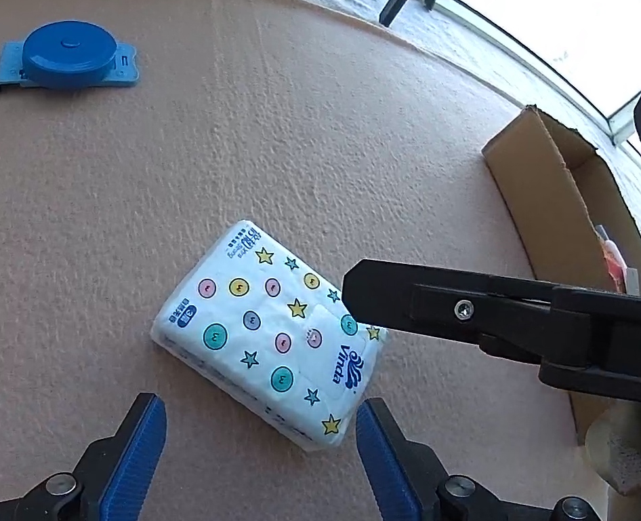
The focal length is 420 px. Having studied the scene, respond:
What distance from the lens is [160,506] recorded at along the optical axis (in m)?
0.114

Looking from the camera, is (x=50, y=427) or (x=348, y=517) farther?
(x=348, y=517)

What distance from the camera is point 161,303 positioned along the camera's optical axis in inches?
5.80

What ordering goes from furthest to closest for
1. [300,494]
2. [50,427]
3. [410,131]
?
[410,131], [300,494], [50,427]

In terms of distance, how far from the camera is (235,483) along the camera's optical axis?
130 mm

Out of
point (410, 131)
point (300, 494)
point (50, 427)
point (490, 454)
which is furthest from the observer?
point (410, 131)

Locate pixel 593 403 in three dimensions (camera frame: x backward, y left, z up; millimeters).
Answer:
(-234, -196, -93)

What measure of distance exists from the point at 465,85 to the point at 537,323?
401 millimetres

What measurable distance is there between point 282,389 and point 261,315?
0.082 ft

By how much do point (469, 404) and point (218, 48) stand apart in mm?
255

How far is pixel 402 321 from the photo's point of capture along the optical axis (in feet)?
0.380

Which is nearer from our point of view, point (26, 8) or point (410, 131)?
point (26, 8)

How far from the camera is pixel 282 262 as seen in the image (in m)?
0.148

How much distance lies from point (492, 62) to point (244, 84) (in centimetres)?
47.0

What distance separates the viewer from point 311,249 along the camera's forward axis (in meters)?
0.194

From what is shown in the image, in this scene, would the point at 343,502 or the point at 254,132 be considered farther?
the point at 254,132

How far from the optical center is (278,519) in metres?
0.130

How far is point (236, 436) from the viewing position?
0.138 m

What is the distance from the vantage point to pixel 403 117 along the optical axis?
29.7cm

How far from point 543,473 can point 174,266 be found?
24.3 centimetres

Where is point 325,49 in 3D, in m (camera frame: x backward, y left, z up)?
(-0.294, -0.008, 0.162)

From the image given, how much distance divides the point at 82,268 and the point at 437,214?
205 mm

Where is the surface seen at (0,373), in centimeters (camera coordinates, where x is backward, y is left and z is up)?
(-10.6, 10.6, -3.7)
